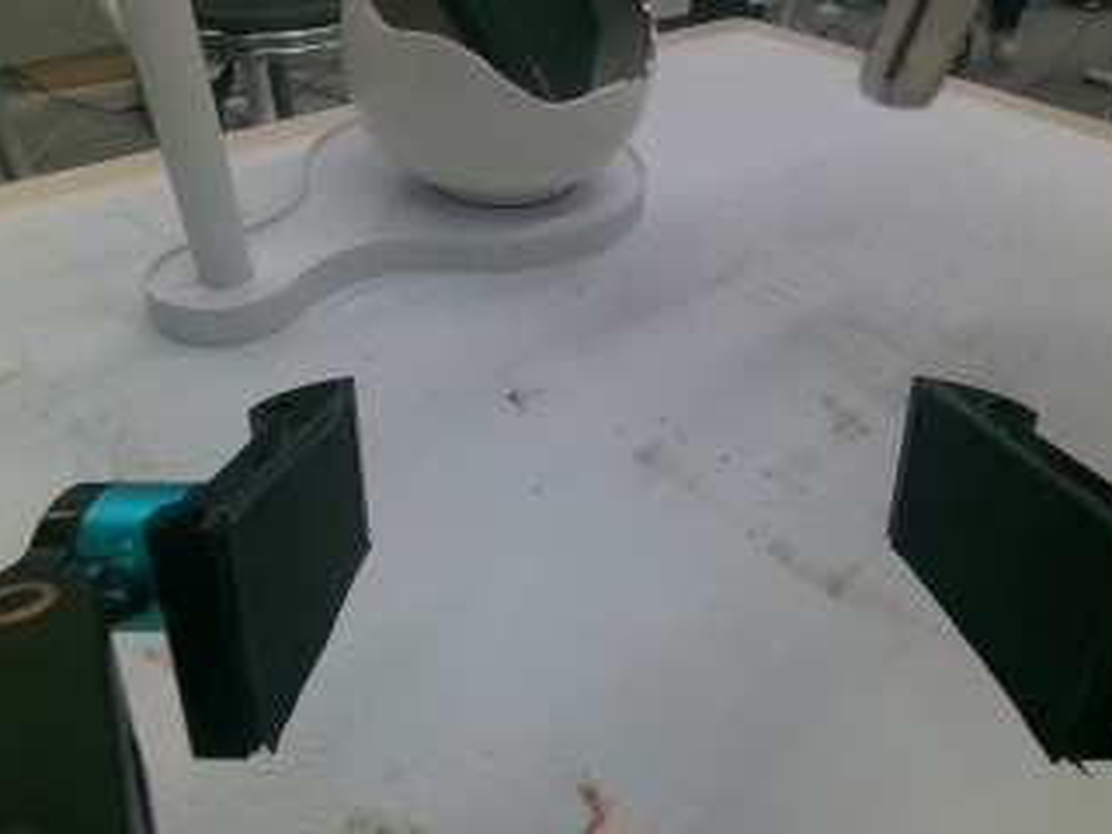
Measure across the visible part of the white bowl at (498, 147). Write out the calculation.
Real size ≈ 12.0 cm
Edges: (356, 102), (644, 102)
Size in the image = 644 − 356 = 288 px
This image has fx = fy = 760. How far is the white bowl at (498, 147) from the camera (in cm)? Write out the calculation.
Distance from the camera = focal length × real size / size in the image = 760 × 12.0 / 288 = 31.7 cm
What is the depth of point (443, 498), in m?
0.229
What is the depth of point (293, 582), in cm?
7.9
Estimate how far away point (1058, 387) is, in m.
0.293
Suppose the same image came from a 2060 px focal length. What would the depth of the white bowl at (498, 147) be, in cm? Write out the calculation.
Distance from the camera = focal length × real size / size in the image = 2060 × 12.0 / 288 = 85.8 cm
